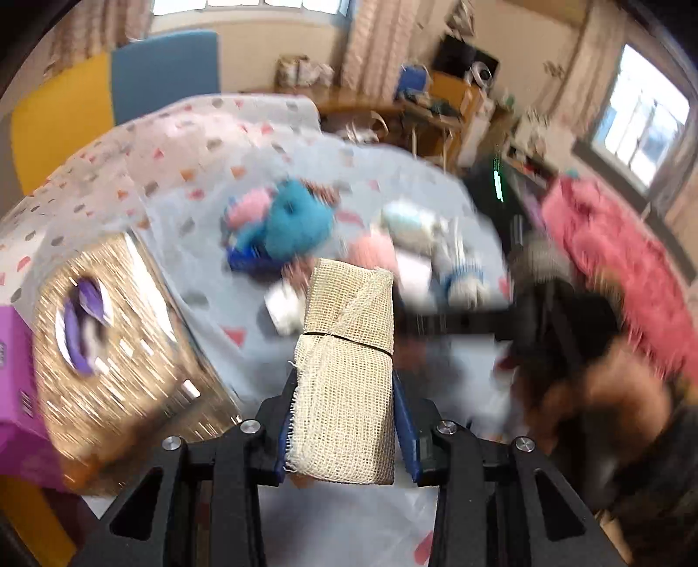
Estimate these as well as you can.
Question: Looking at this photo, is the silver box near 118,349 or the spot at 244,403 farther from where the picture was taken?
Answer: the spot at 244,403

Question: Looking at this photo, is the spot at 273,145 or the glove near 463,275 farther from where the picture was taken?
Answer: the spot at 273,145

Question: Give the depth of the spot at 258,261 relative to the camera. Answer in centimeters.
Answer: 26.7 cm

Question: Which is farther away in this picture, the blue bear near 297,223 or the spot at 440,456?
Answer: the blue bear near 297,223

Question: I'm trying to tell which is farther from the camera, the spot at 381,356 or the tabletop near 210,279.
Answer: the tabletop near 210,279

